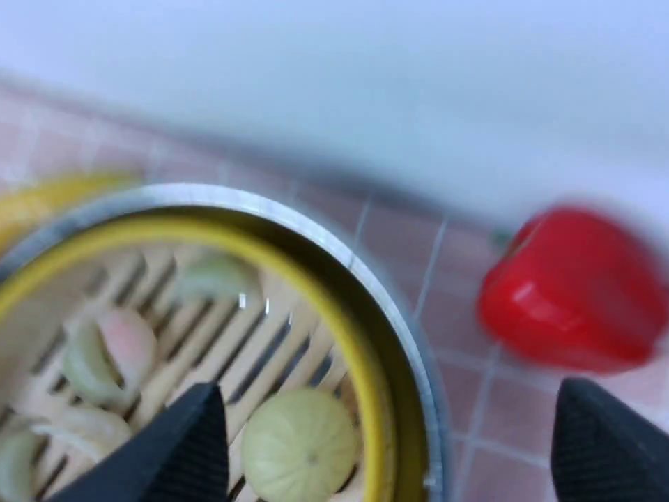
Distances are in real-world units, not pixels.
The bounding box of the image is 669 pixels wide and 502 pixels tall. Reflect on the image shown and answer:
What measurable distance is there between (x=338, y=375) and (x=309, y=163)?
0.471 ft

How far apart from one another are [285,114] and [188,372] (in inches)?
5.47

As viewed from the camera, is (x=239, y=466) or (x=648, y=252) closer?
(x=239, y=466)

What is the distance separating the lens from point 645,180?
0.255 meters

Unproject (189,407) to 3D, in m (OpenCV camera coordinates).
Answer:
(-0.024, 0.026, 0.105)

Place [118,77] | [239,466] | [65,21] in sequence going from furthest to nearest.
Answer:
[118,77]
[65,21]
[239,466]

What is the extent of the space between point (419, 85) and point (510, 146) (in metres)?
0.052

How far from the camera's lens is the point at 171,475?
9.2 cm

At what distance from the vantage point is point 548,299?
274 millimetres

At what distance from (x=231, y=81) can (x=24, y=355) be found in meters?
0.169

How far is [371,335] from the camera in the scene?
0.270m

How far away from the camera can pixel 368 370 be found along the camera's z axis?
25.8 centimetres

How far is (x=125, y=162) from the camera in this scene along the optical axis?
411mm

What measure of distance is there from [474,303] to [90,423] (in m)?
0.204

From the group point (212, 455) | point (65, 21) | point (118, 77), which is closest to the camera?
point (212, 455)

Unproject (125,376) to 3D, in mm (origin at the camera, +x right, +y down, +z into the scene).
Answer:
(-99, 60, 307)

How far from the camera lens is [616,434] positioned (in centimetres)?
9.0

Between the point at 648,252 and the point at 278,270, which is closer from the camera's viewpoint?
the point at 278,270

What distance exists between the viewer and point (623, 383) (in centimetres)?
32.3

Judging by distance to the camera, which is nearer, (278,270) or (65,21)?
(278,270)

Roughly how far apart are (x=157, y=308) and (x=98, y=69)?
153 mm

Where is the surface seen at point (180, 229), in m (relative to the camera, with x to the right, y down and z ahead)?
(-0.066, -0.009, 0.276)

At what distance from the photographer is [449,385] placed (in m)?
0.339
